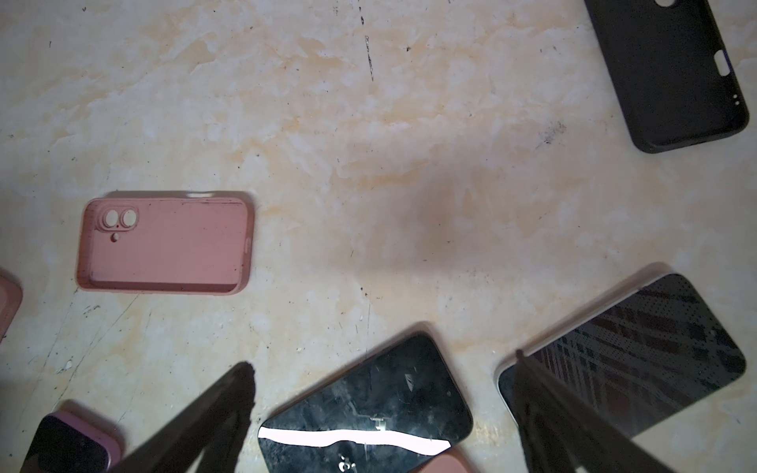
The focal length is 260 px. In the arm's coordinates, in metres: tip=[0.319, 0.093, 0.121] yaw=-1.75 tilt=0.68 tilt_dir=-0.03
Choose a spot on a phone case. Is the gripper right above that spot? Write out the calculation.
Phone case: pixel (153, 243)
Spot straight below the gripper: (397, 333)
Offset right in the image ~ -0.208 m
Offset up in the image ~ 0.068 m
Image right, in the arm's axes = (cos(yaw), sin(yaw)) = (cos(-1.75), sin(-1.75)) = (-0.178, -0.984)
Image up, in the arm's axes = (-sin(yaw), cos(yaw)) = (0.984, -0.178)
Move = offset right * image right + offset up * image up = -0.208 * (-0.178, -0.984) + 0.068 * (0.984, -0.178) = (0.104, 0.193) m
New position = tip + move = (0.319, 0.093) + (0.104, 0.193) = (0.423, 0.286) m
Distance to move = sqrt(0.104**2 + 0.193**2) = 0.219 m
Lined up (within 0.02 m)? 0.219 >= 0.02, so no
